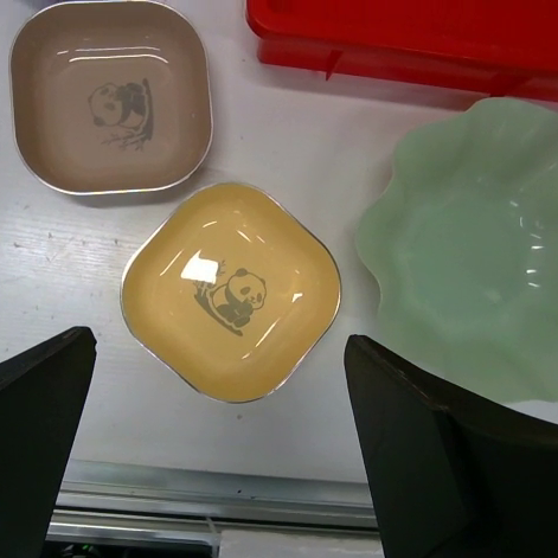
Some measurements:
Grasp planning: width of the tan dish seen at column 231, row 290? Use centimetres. Roughly 14 centimetres.
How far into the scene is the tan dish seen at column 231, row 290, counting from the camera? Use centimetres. I'd estimate 37 centimetres.
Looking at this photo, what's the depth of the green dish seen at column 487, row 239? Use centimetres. It's 39 centimetres away.
